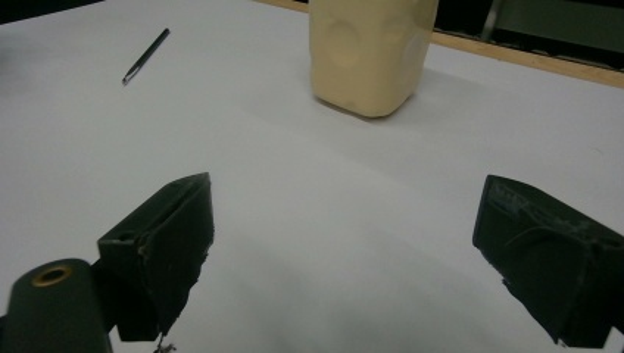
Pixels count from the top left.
Prompt: distance from camera to pixel (x=317, y=214), in centimeters? Answer in JSON.
Response: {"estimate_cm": 20.2}

Prompt: Can you tell me which is farther away, the cup near (x=373, y=50) or pixel (x=177, y=62)? Answer in JSON.
Response: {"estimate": "pixel (x=177, y=62)"}

Prompt: quick check: pixel (x=309, y=268) or pixel (x=487, y=240) closer to cam? Answer in JSON.
Response: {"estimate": "pixel (x=487, y=240)"}

Prompt: Is pixel (x=355, y=205) further away from the camera than pixel (x=604, y=280)? Answer in JSON.
Response: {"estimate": true}

Prompt: What's the distance to pixel (x=532, y=27) from the camera position, in centimeters? Answer in JSON.
Response: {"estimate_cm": 139.0}

